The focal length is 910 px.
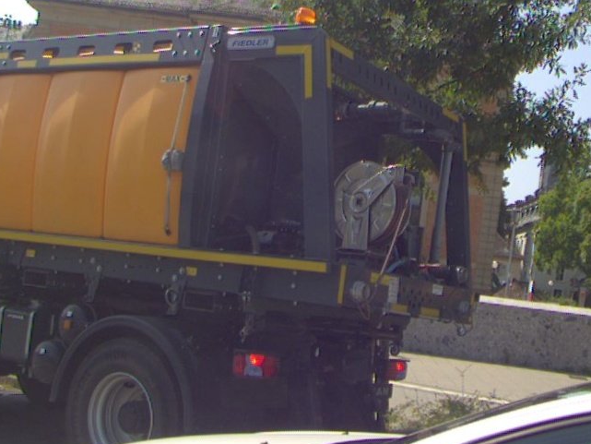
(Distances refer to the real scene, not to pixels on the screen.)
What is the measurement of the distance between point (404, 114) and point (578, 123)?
3009 mm

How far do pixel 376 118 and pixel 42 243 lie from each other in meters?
2.71

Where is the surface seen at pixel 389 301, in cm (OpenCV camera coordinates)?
(59, 49, 574)

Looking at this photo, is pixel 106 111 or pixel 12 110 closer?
pixel 106 111

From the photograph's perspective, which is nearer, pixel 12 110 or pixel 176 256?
pixel 176 256

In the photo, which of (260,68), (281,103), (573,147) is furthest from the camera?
(573,147)

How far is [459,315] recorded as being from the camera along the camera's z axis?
675 centimetres

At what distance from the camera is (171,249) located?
5.97 meters

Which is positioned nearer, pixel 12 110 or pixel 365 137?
pixel 12 110

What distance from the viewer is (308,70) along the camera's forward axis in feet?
18.5

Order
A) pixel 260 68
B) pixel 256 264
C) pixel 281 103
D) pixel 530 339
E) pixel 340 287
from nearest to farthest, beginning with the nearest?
1. pixel 340 287
2. pixel 256 264
3. pixel 260 68
4. pixel 281 103
5. pixel 530 339

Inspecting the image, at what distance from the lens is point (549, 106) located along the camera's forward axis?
7781 mm

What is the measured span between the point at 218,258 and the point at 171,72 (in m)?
1.34

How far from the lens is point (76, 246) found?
21.3 feet

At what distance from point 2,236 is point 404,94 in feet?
10.4

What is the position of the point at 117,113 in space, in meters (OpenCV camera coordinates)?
(-1.26, -0.73, 6.54)

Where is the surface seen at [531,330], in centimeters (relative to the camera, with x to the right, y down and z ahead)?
(491, 217, 1868)

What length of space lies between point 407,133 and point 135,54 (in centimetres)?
211

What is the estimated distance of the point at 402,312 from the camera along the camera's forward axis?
20.1ft

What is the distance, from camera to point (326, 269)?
17.4 ft

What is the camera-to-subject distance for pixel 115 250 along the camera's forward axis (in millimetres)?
6254

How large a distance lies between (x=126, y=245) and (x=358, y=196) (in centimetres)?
160

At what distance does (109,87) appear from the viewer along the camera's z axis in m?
6.57
